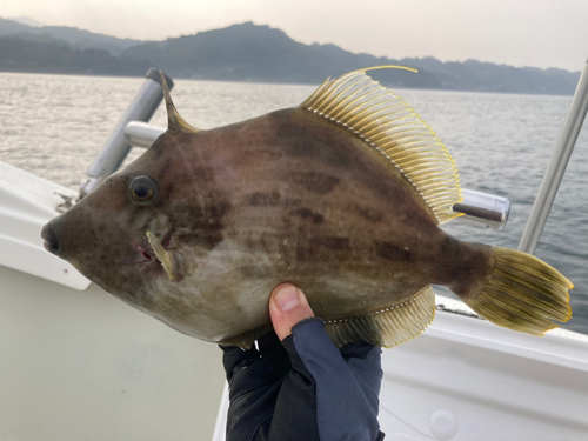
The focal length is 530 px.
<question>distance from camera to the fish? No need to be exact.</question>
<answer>approx. 10 inches</answer>
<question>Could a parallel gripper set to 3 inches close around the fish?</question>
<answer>no</answer>
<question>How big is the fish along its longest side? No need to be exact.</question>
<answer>approx. 10 inches</answer>
